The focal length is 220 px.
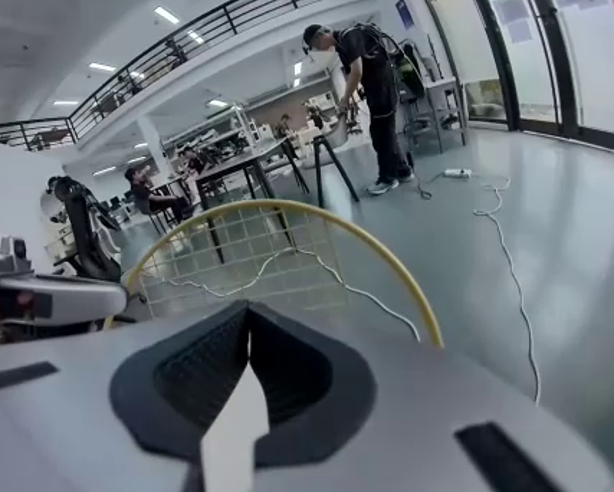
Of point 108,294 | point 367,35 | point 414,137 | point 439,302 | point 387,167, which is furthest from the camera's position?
point 414,137

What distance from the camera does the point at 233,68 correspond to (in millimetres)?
2931

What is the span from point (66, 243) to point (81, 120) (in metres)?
3.906

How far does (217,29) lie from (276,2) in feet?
3.937

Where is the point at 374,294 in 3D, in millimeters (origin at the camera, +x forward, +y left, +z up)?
(1034, -313, -225)

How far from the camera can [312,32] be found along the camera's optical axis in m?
1.253

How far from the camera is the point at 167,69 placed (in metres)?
2.695

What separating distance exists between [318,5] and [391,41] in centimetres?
243.2

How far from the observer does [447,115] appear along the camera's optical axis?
96.44 inches

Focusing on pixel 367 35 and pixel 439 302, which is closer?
pixel 439 302

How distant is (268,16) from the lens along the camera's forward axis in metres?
2.470

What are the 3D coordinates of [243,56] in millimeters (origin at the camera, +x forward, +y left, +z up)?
(2645, 910, 3125)

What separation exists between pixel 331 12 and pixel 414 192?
341.6 centimetres

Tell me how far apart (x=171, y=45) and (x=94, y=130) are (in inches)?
99.00

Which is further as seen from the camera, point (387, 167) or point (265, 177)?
point (387, 167)

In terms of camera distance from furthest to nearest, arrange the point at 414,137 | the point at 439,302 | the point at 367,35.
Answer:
the point at 414,137 → the point at 367,35 → the point at 439,302

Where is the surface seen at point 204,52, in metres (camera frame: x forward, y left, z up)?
(2.429, 1.561, 3.198)

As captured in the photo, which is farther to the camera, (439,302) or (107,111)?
(107,111)

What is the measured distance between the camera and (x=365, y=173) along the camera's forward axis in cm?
244.8

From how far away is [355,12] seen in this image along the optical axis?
2.424 metres

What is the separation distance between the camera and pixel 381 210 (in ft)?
5.394

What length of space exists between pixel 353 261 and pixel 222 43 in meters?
3.863

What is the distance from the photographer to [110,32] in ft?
5.895
